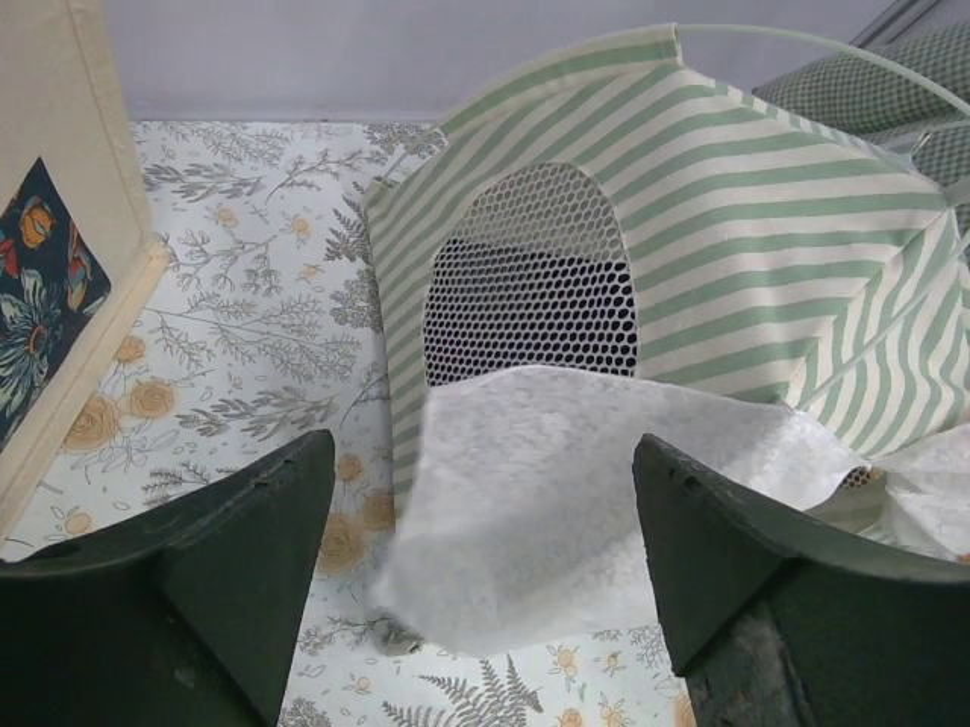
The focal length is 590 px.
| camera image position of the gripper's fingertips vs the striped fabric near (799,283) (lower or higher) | lower |
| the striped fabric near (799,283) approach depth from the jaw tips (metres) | 0.113 |
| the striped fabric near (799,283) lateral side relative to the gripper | right |
